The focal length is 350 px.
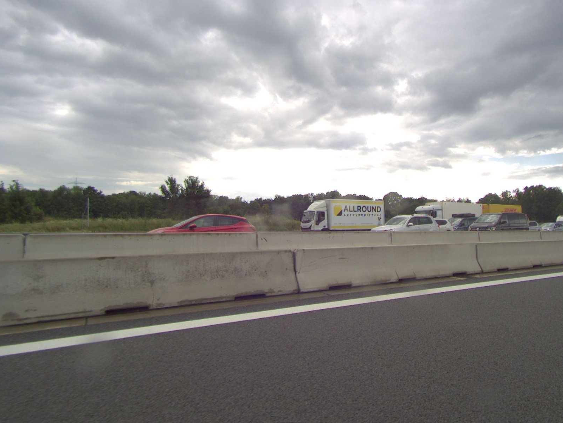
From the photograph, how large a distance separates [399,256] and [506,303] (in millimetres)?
2670

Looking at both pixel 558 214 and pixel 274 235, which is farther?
pixel 558 214

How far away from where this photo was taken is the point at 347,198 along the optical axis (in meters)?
30.1

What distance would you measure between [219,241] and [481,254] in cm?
777

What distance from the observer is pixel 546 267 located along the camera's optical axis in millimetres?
9958

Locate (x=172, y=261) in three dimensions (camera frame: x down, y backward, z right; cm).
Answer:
(79, -579, -179)

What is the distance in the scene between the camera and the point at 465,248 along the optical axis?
956cm

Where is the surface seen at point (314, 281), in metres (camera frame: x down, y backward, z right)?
(1.35, -6.97, 0.67)

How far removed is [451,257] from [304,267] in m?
4.74

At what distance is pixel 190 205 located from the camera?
5580 cm

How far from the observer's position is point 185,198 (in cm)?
5544

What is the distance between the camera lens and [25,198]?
4392 centimetres

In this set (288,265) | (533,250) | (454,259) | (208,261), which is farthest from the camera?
(533,250)

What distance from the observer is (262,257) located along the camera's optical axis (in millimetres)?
6588

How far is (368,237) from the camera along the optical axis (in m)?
13.6

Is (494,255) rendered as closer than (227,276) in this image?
No

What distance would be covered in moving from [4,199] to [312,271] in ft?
165

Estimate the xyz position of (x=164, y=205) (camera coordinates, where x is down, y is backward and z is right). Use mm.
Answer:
(-870, -56451, -18824)

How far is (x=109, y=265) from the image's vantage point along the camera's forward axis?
535 cm

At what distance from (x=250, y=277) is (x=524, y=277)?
691cm

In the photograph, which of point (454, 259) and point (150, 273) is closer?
point (150, 273)

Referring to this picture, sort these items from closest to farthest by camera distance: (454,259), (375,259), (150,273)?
(150,273)
(375,259)
(454,259)

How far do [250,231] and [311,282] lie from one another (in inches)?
184
